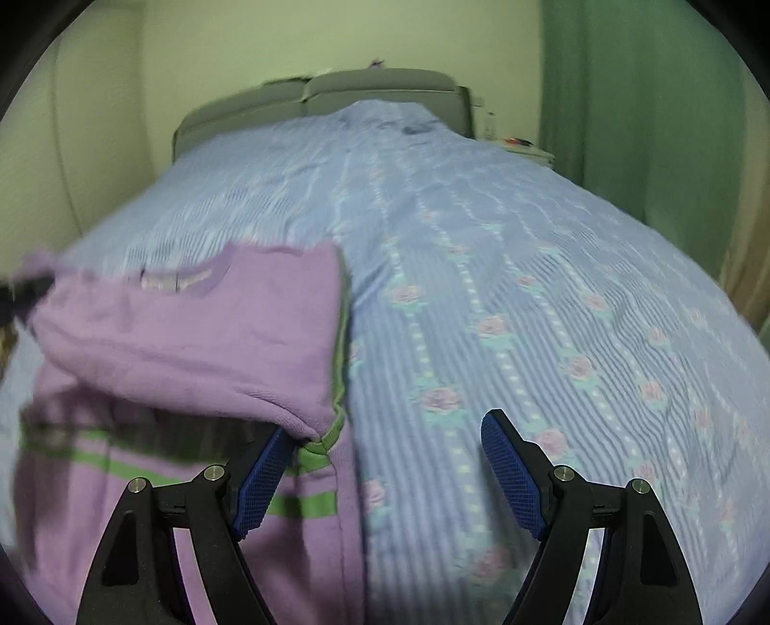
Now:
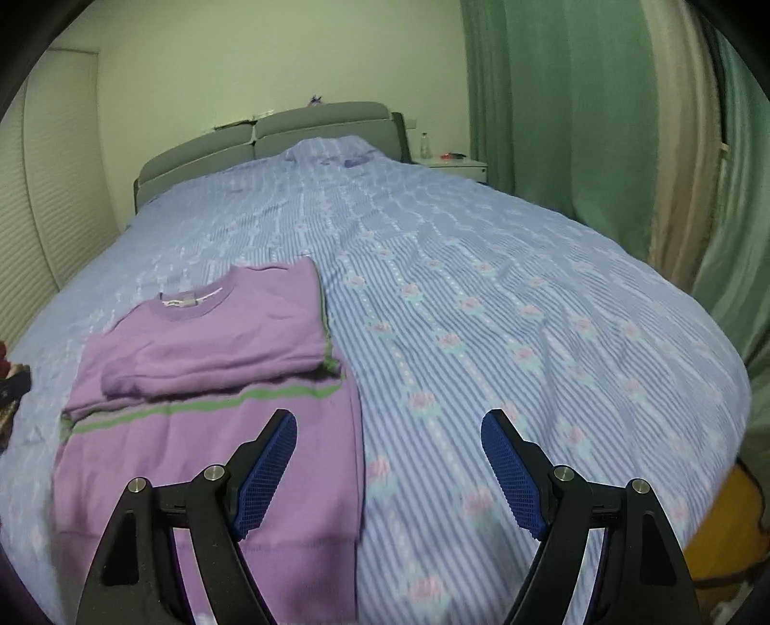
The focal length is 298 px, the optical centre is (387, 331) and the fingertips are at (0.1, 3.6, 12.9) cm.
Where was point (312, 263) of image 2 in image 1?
[337, 252]
